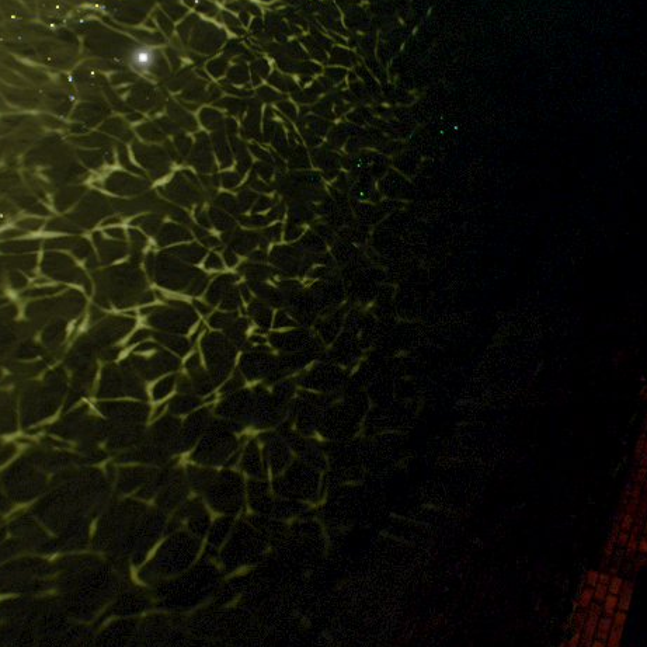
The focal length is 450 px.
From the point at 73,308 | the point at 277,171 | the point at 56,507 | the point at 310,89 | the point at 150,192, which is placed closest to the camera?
the point at 56,507

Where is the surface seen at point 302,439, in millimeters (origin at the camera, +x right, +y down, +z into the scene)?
(-336, 1757, 7178)

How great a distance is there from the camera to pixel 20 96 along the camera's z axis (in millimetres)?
6426

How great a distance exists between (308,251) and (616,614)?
6.34 m

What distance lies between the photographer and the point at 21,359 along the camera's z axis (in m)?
6.02

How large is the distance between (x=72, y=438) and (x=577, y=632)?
5861mm

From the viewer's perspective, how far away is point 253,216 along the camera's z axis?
7992 mm

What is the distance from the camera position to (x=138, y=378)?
664 centimetres

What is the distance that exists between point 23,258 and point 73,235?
0.75 meters

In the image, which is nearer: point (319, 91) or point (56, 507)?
point (56, 507)

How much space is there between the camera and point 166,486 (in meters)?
6.47

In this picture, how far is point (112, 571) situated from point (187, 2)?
930 centimetres

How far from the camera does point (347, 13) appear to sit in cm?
991

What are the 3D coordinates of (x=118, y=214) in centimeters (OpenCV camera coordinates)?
(-329, -178, 704)

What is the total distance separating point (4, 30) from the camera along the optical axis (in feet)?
20.5

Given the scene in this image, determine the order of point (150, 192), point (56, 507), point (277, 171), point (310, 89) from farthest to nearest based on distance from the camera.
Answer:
point (310, 89)
point (277, 171)
point (150, 192)
point (56, 507)

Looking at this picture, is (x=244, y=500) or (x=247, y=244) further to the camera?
(x=247, y=244)

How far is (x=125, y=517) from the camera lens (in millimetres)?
6202

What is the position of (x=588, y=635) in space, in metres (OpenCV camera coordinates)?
(2.02, 2.34, 3.67)

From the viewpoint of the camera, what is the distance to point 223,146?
7908 millimetres

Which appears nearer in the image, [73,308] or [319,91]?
[73,308]

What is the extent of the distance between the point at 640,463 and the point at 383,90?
8.94m

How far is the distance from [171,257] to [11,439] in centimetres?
326
